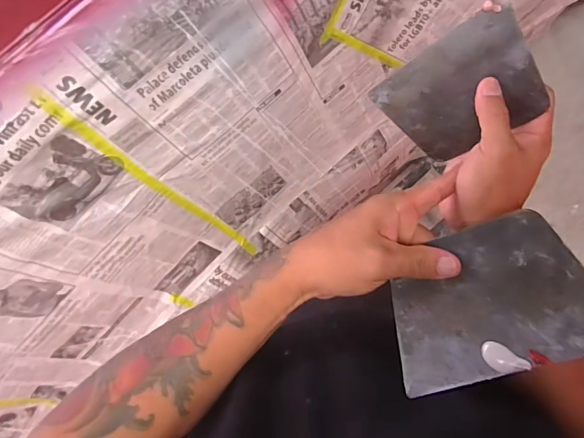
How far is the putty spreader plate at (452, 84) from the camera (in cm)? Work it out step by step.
Opposite edges: (378, 108), (523, 35)
Physical size ≈ 13.6 cm
Size in the image = √((523 - 378)² + (108 - 35)²) = 162 px
Focal length ≈ 420 px
Depth = focal length · physical size / size in the image = 420 · 13.6 / 162 = 35.3 cm
